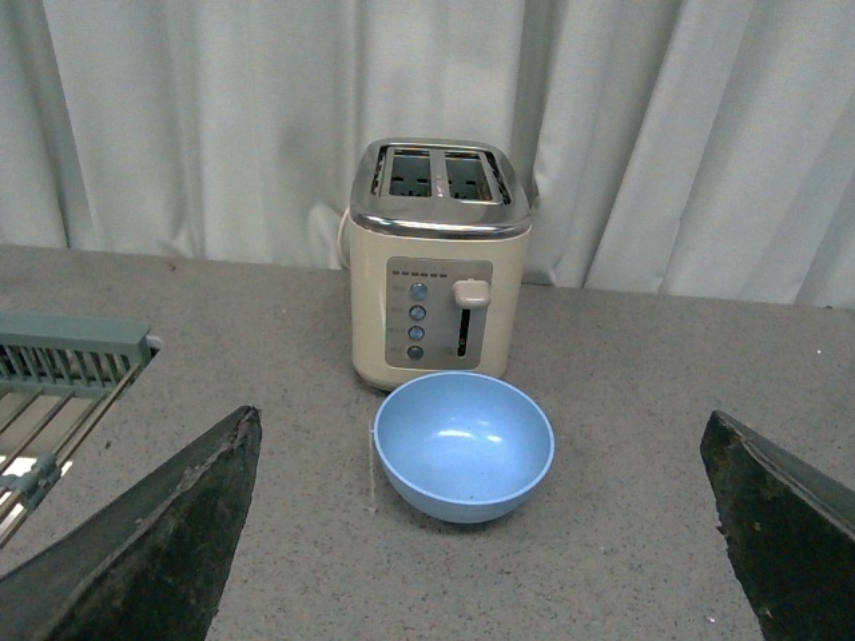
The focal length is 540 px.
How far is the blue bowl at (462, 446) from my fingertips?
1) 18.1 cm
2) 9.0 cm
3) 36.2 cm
3)
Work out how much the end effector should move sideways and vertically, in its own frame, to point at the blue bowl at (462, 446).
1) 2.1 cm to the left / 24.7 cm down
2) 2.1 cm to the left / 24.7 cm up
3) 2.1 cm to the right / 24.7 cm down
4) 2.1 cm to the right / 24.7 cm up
3)
